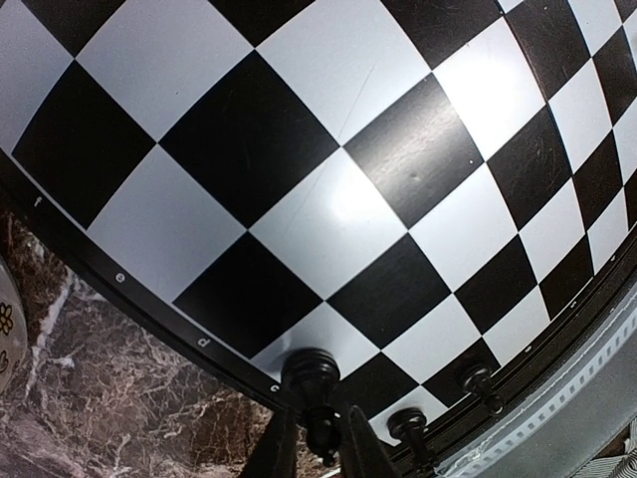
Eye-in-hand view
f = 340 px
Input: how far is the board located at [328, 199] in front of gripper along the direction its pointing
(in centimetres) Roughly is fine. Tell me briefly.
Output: 2 cm in the pointing direction.
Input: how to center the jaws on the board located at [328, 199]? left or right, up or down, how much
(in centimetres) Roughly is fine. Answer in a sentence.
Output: Slide 0 cm to the right and 6 cm up.
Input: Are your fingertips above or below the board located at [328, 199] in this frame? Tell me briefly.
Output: The fingertips appear below the board located at [328, 199] in the frame.
